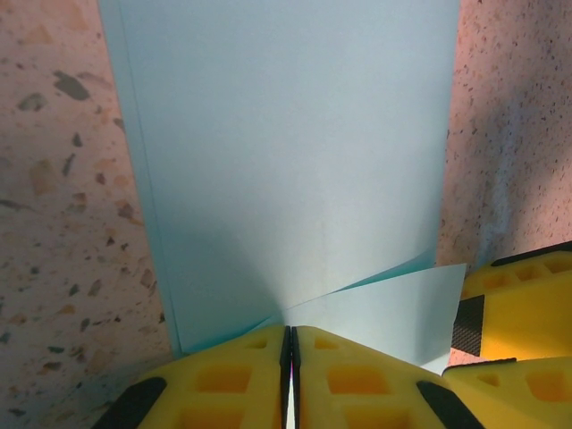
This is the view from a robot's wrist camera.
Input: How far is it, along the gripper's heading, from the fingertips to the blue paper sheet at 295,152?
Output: 1.2 cm.
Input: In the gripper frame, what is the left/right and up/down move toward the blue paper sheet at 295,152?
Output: Right: 0.1 cm, up: 4.8 cm.
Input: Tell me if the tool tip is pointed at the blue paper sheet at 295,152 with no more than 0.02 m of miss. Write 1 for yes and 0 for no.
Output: 0
